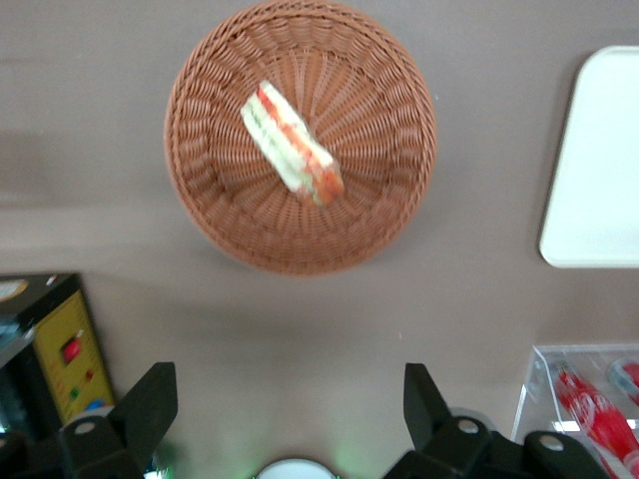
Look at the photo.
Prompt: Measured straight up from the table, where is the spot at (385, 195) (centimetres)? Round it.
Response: The spot at (385, 195) is 2 cm above the table.

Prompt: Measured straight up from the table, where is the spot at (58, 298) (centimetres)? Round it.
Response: Measured up from the table, the spot at (58, 298) is at 5 cm.

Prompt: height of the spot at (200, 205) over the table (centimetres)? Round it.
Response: Measured up from the table, the spot at (200, 205) is at 5 cm.

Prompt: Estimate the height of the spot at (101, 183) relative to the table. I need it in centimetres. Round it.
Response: The spot at (101, 183) is 0 cm above the table.

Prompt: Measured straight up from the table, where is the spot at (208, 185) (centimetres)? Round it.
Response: The spot at (208, 185) is 2 cm above the table.

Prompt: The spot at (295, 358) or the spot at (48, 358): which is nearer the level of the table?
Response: Of the spot at (295, 358) and the spot at (48, 358), the spot at (295, 358) is lower.

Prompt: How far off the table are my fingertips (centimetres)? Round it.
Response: To bring its tips level with the table, the hand must descend 35 cm.

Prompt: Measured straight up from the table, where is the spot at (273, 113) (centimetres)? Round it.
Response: Measured up from the table, the spot at (273, 113) is at 6 cm.

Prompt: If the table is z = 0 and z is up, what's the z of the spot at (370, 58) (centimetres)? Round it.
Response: Relative to the table, the height of the spot at (370, 58) is 3 cm.

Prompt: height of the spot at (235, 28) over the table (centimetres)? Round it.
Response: Relative to the table, the height of the spot at (235, 28) is 5 cm.

